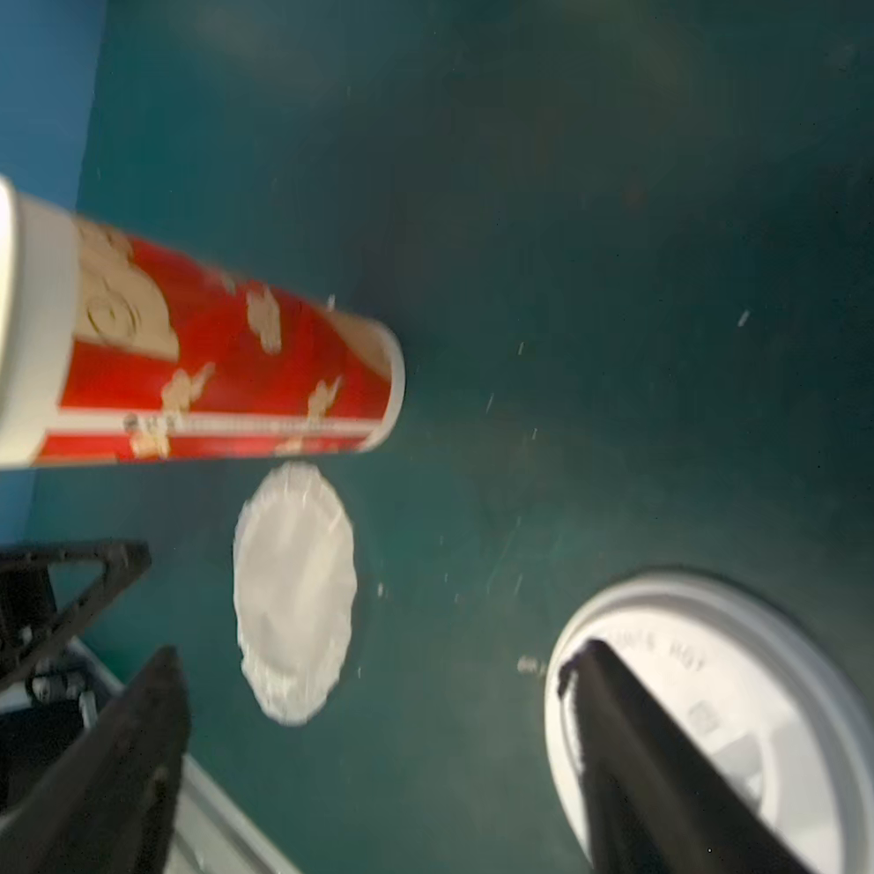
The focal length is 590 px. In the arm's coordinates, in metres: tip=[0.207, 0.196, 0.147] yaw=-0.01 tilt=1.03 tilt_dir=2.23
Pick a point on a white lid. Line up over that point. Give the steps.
White lid: pixel (728, 666)
Spot straight below the gripper: (662, 629)
Error right in the picture ≈ 0.017 m
Error up in the picture ≈ -0.008 m
Picture right, in the arm's axes = (cos(yaw), sin(yaw)) = (cos(-0.01), sin(-0.01)) = (1.000, -0.010)
Picture up, in the arm's axes = (-sin(yaw), cos(yaw)) = (0.010, 1.000)
Move = error right × picture right + error up × picture up = 0.017 × (1.000, -0.010) + (-0.008) × (0.010, 1.000) = (0.017, -0.008) m
Goal = tip + move = (0.207, 0.196) + (0.017, -0.008) = (0.224, 0.188) m
Distance to move = √(0.017² + (-0.008)²) = 0.019 m
Lined up to begin with (within 0.02 m)? 0.019 < 0.02, so yes
